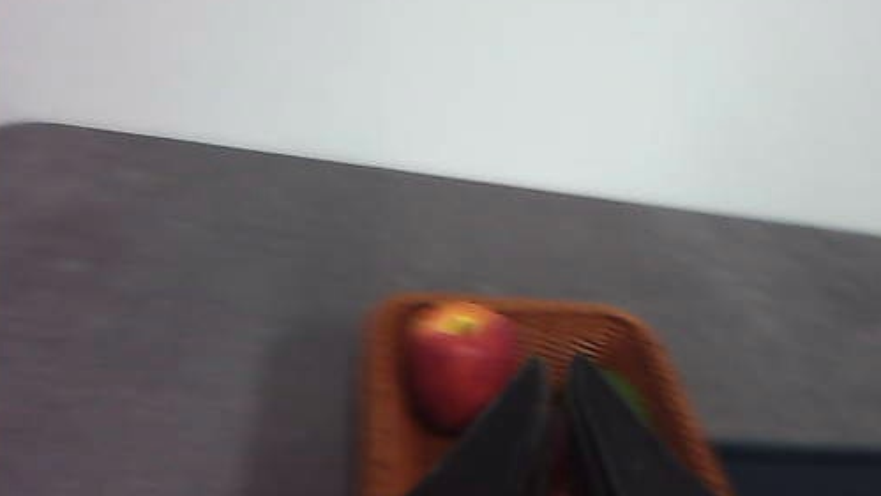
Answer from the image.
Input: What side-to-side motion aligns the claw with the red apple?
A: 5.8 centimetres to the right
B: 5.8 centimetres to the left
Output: B: 5.8 centimetres to the left
